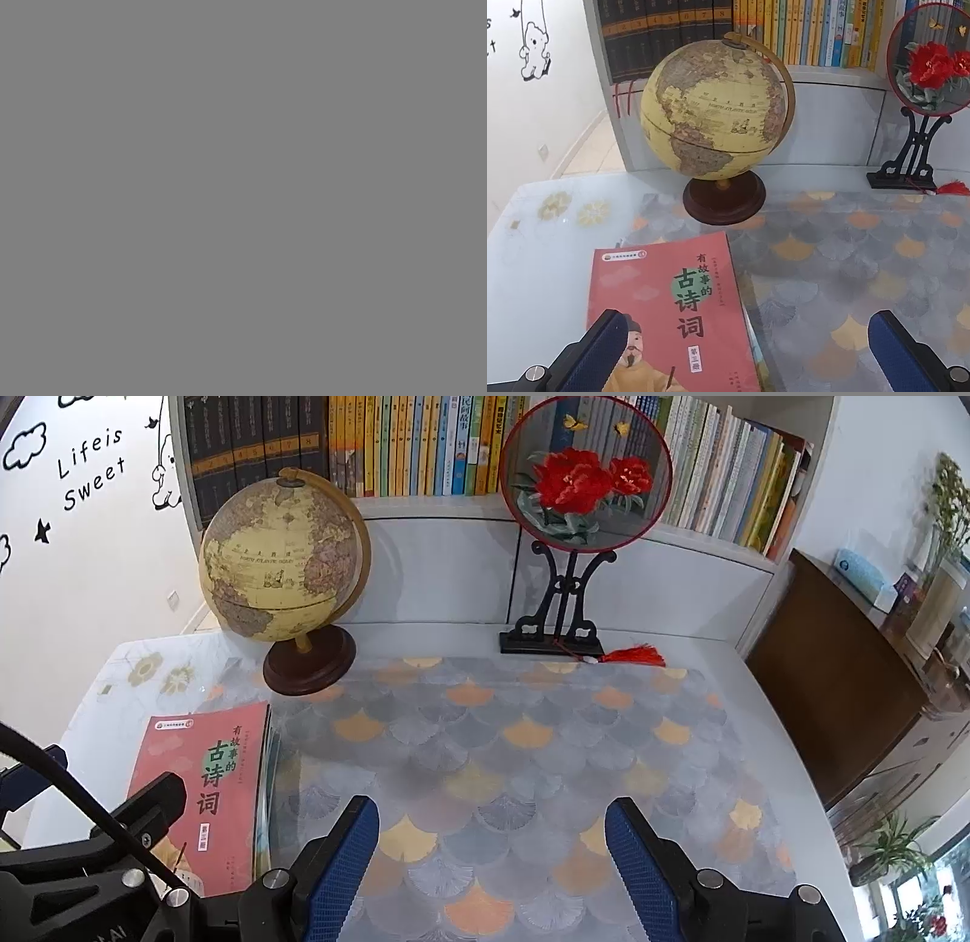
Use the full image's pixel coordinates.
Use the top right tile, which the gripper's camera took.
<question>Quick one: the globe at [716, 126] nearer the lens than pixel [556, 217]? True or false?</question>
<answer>true</answer>
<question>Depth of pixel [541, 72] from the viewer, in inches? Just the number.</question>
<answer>62.0</answer>
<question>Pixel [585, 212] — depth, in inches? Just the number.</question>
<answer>19.7</answer>
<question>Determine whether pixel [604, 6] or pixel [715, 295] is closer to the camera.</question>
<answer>pixel [715, 295]</answer>
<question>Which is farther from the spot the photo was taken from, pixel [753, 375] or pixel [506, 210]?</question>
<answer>pixel [506, 210]</answer>
